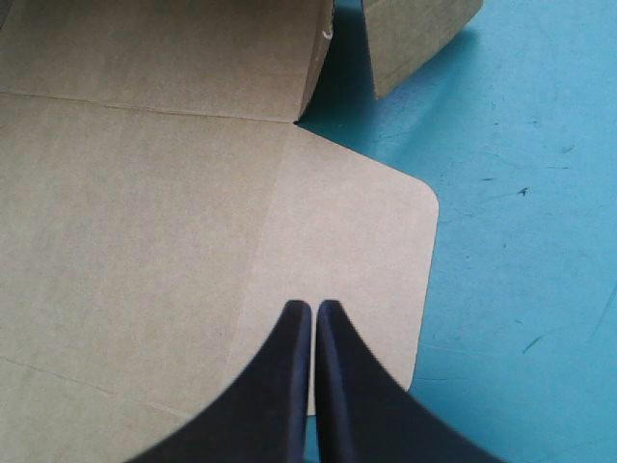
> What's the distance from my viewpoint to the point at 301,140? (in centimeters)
29.6
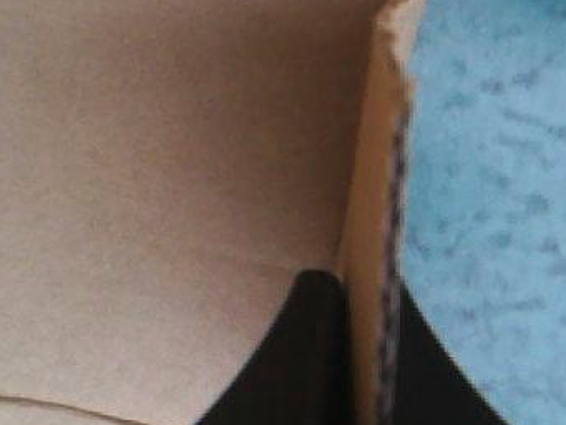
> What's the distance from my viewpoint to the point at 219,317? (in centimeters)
15.9
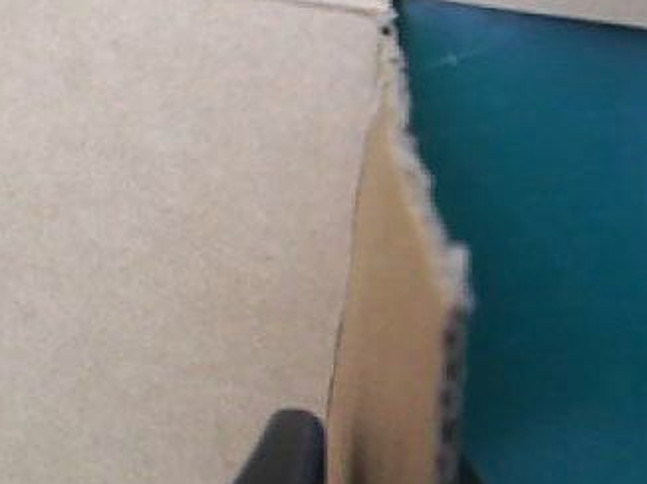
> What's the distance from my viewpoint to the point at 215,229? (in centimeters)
16.0
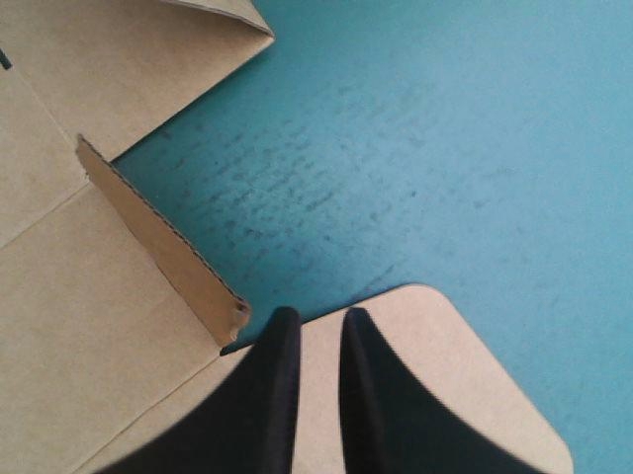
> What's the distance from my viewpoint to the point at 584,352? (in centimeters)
23.7
